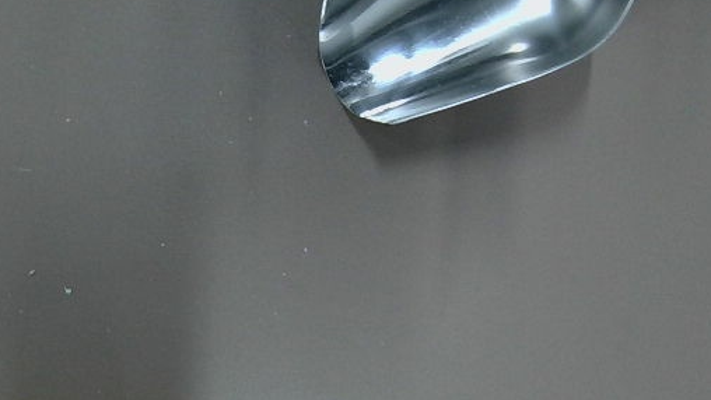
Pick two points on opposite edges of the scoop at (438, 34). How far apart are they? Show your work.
Actual size ≈ 13.3 cm
Edges: (319, 34), (610, 34)
Size in pixels = 610 - 319 = 291 px
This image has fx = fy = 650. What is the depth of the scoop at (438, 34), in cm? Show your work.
Distance = focal length × actual size / size in pixels = 650 × 13.3 / 291 = 29.7 cm
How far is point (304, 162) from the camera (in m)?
0.324
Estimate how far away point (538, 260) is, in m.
0.334
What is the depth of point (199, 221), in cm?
32.3
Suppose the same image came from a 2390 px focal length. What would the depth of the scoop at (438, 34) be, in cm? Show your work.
Distance = focal length × actual size / size in pixels = 2390 × 13.3 / 291 = 109.2 cm
